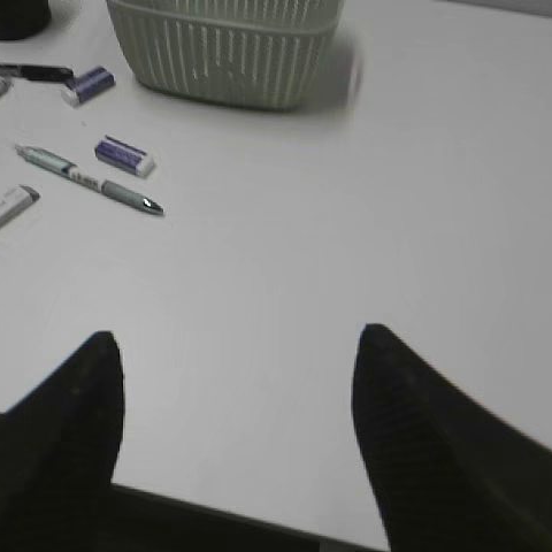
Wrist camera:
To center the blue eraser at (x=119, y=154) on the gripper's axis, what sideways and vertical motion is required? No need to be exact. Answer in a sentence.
It's 98 millimetres to the left and 49 millimetres down.

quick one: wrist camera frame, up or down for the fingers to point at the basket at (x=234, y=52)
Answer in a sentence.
It's up.

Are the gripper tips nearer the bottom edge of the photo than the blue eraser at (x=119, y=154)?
Yes.

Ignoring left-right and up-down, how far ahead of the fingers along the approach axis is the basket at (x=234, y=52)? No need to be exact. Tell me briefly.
405 millimetres from the fingertips.

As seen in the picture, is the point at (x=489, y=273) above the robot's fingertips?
Yes.

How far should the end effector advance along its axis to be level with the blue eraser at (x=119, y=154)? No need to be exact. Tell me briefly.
379 millimetres forward.

